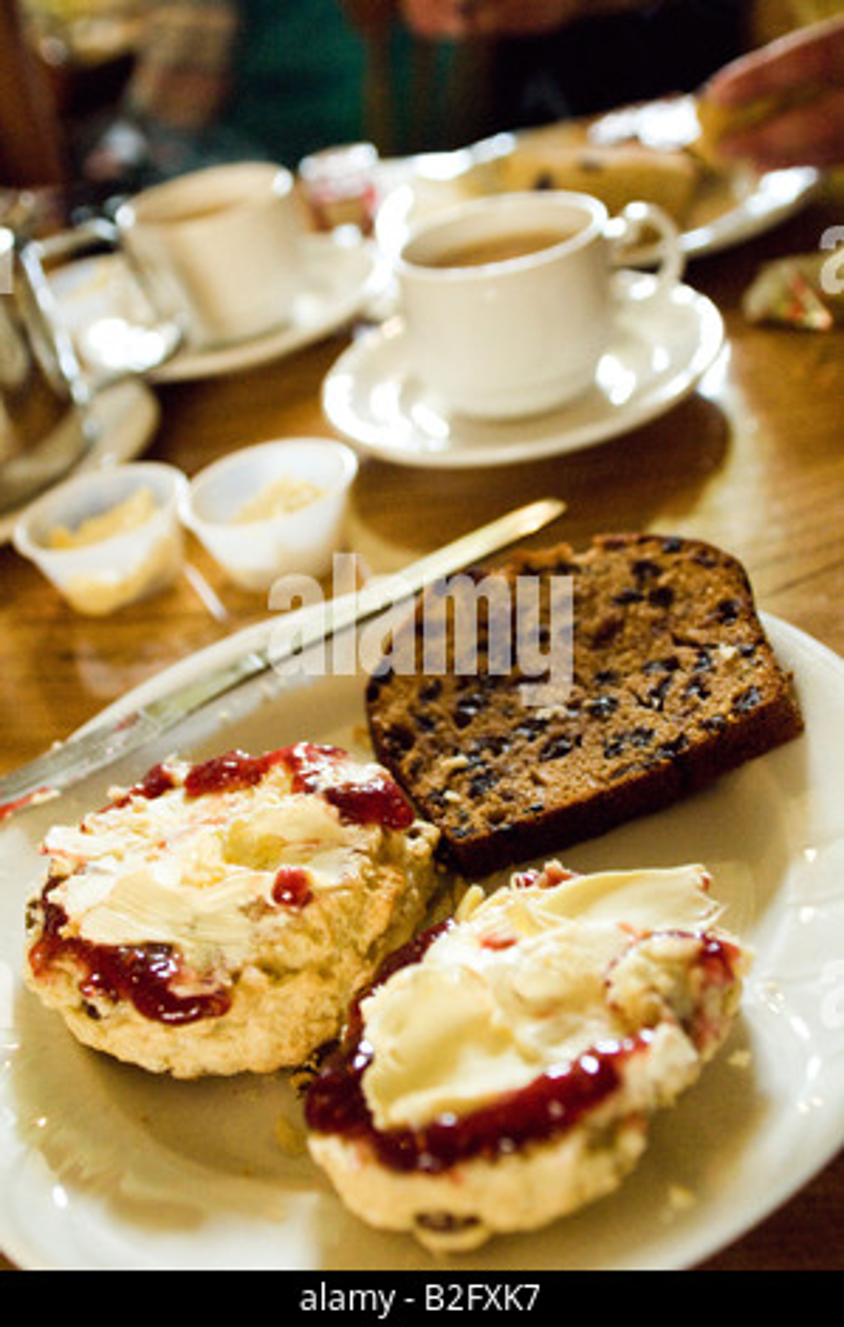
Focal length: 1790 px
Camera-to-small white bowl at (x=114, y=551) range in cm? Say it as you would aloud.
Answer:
Sixty-four centimetres
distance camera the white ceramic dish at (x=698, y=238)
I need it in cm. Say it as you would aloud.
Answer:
Seventy-four centimetres
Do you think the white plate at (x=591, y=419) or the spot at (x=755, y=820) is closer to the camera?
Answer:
The spot at (x=755, y=820)
